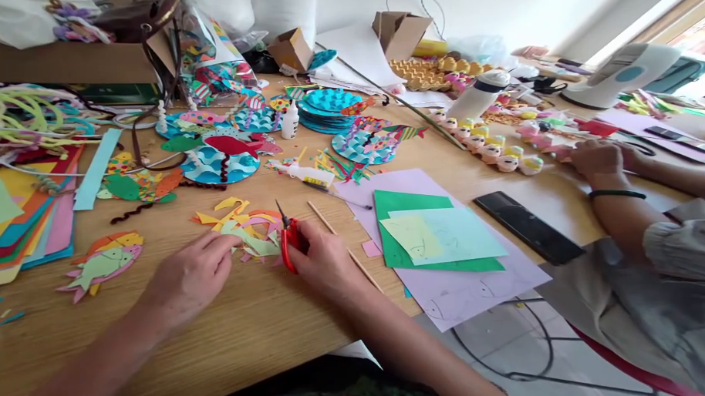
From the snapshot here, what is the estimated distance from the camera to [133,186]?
1.086 feet

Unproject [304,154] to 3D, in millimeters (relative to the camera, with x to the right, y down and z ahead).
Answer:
(-100, -120, 487)

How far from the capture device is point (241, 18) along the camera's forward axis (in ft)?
1.940

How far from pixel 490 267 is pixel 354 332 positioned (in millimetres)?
235

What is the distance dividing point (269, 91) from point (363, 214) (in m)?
0.570

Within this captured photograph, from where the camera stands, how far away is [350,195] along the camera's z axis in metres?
0.437

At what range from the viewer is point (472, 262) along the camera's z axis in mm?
410

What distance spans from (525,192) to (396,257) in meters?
0.373

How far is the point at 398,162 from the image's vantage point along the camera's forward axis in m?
0.543

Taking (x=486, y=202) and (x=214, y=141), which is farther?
(x=486, y=202)

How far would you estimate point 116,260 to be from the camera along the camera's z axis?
0.274 metres

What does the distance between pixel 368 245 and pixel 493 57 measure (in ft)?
4.321

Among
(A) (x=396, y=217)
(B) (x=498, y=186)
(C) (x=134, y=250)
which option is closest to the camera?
(C) (x=134, y=250)

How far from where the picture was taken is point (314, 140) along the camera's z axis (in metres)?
0.526

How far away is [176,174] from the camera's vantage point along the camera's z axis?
36.7 cm

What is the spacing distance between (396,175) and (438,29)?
1.313 metres

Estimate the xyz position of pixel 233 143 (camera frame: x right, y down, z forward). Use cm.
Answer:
(-17.8, -10.6, 32.8)

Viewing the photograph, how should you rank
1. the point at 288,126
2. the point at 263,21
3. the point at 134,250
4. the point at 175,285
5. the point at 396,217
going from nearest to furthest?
the point at 175,285, the point at 134,250, the point at 396,217, the point at 288,126, the point at 263,21

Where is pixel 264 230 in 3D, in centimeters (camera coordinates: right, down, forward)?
(-13.1, 6.5, 35.5)

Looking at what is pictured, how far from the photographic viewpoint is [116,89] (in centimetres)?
39.3

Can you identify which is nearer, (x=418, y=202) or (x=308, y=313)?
(x=308, y=313)

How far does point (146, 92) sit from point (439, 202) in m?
0.683

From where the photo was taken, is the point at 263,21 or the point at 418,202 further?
the point at 263,21
